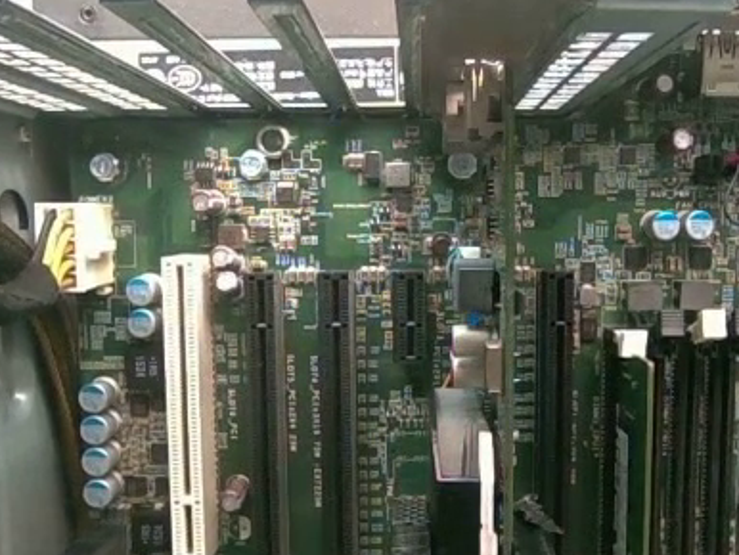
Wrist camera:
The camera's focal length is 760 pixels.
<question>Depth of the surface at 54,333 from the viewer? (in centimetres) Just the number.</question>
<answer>21.5</answer>
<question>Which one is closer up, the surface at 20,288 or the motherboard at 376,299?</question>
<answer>surface at 20,288</answer>
